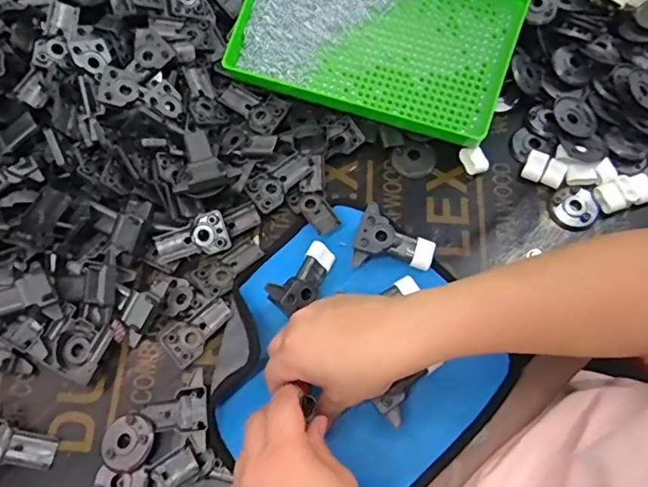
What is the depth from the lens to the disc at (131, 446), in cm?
40.0
